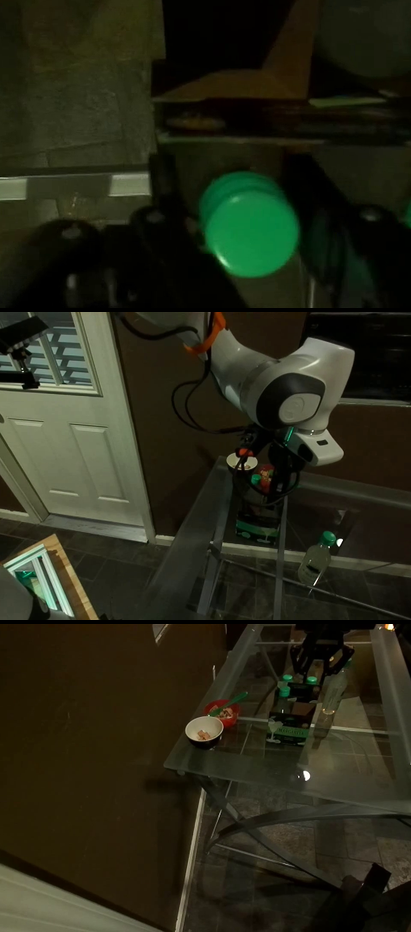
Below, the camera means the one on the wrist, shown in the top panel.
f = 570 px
Please tell me the depth of the green cap at (250,232) as seen from the camera.
15 centimeters.
What is the range offset of point (84,61) behind point (353,55)?
84 centimeters.
How far back from the lens is point (398,17)?
18 centimeters.
Estimate the camera's range to point (188,133).
17 centimeters.
What's the z-distance of point (54,49) from the camera?
102 centimeters.
Camera distance of point (103,118)?
107 centimeters.
Range to point (30,36)?
101 centimeters.
